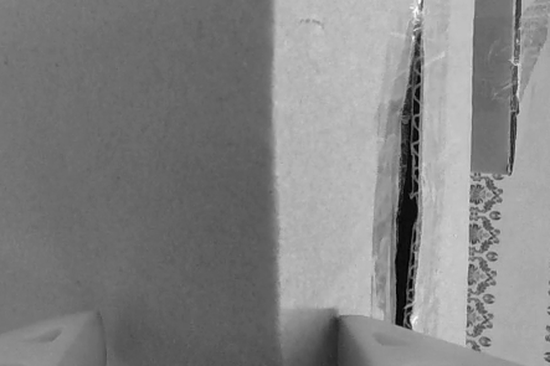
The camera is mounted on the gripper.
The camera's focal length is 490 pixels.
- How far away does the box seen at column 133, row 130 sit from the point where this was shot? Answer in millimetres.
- 85 mm
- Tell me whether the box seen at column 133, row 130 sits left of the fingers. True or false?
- true
